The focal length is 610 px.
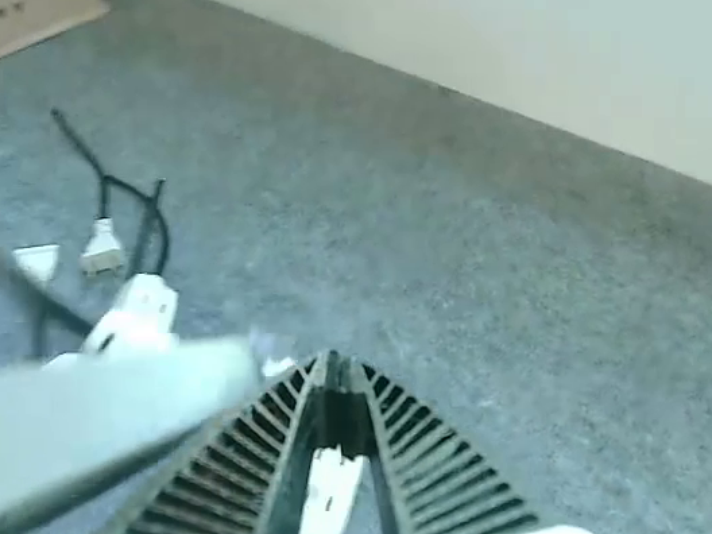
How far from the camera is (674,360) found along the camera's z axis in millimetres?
346

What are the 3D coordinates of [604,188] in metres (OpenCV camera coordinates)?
(0.182, -0.058, 0.435)

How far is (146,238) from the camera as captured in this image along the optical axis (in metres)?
0.40

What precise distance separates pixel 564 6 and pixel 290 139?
22.4 centimetres

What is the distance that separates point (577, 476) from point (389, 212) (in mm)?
202

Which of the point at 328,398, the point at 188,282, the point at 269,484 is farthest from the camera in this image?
the point at 188,282

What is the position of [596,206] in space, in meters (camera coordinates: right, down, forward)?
(0.171, -0.043, 0.423)

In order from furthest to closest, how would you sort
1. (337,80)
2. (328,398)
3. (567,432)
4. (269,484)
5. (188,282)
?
1. (337,80)
2. (188,282)
3. (567,432)
4. (328,398)
5. (269,484)

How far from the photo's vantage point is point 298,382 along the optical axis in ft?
0.39

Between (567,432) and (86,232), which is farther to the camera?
(86,232)

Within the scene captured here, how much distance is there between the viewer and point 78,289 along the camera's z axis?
0.38 m

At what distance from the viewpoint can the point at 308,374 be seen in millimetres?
120

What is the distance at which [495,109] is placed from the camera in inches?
19.32

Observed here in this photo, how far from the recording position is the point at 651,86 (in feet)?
1.42

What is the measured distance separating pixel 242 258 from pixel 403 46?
0.873ft

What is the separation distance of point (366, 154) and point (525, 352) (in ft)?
0.63

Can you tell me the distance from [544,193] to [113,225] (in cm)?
29.6

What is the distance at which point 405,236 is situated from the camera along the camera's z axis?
15.89 inches

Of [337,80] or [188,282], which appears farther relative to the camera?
[337,80]

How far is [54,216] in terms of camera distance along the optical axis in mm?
413

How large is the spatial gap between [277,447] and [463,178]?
364 mm

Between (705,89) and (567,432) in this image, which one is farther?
(705,89)

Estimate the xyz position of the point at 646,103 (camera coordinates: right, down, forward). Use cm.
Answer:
(21.8, -12.3, 44.3)
